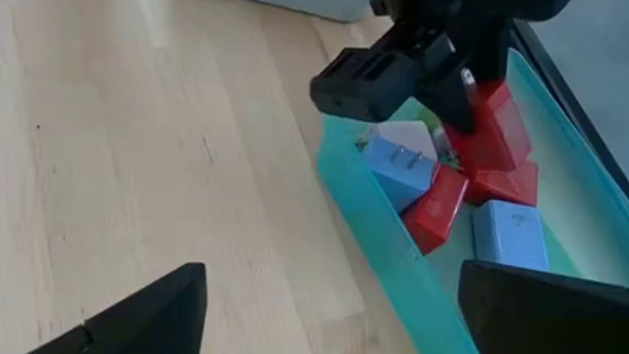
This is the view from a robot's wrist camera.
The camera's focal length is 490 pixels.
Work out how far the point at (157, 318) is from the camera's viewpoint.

76 mm.

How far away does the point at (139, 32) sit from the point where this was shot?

381 mm.

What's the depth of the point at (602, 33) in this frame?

2113 mm.

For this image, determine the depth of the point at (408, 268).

304 mm.

